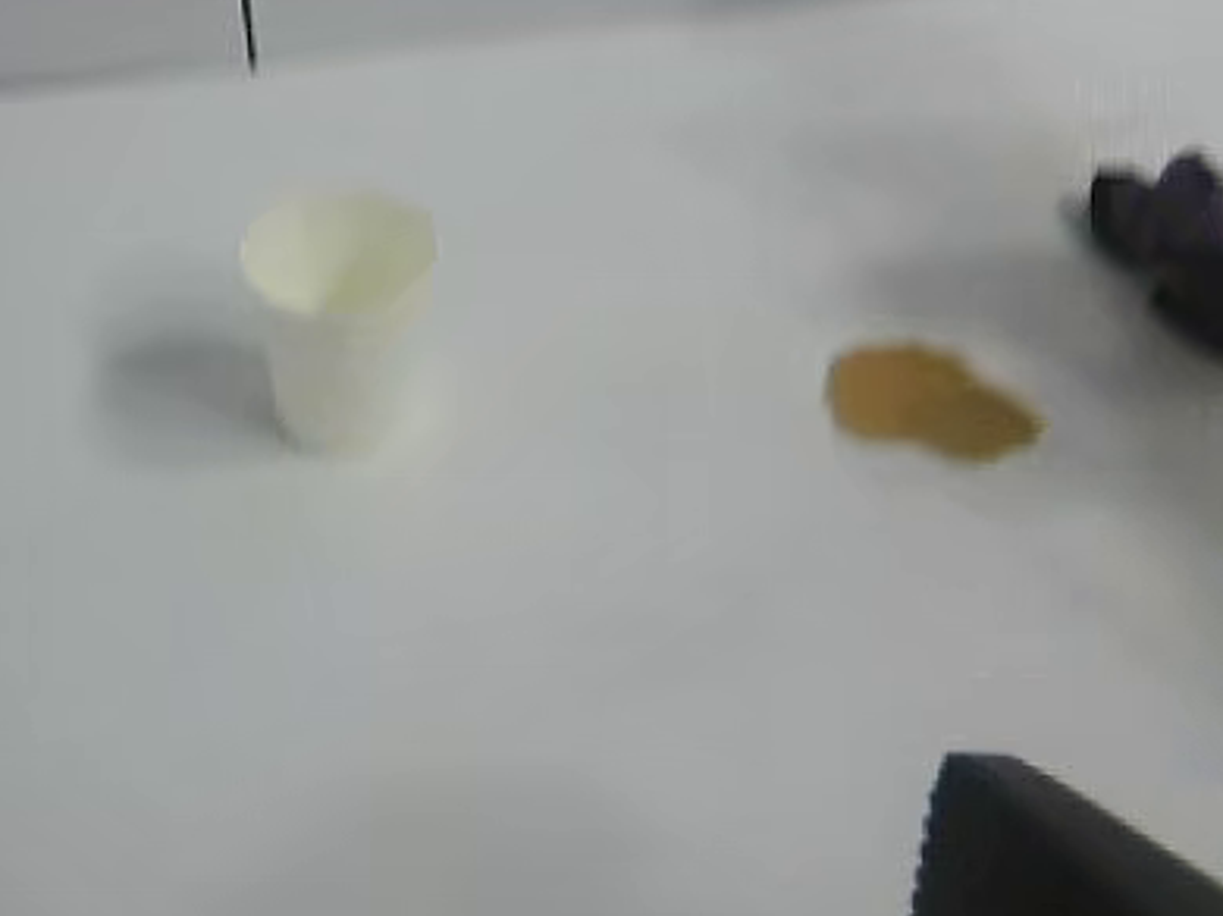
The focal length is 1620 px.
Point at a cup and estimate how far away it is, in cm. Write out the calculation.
Pixel: (340, 265)
Edge pixels: (338, 196), (338, 453)
Size in pixels = 453 - 196 = 257 px
Physical size ~ 9.2 cm
Depth = focal length * physical size / size in pixels = 1620 * 9.2 / 257 = 58.0 cm
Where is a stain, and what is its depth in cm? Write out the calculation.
Pixel: (917, 393)
Edge pixels: (828, 376), (1042, 425)
Size in pixels = sqrt((1042 - 828)**2 + (425 - 376)**2) = 220 px
Physical size ~ 8.0 cm
Depth = focal length * physical size / size in pixels = 1620 * 8.0 / 220 = 58.9 cm
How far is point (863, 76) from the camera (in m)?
0.79
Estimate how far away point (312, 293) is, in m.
0.60
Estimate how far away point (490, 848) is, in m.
0.48
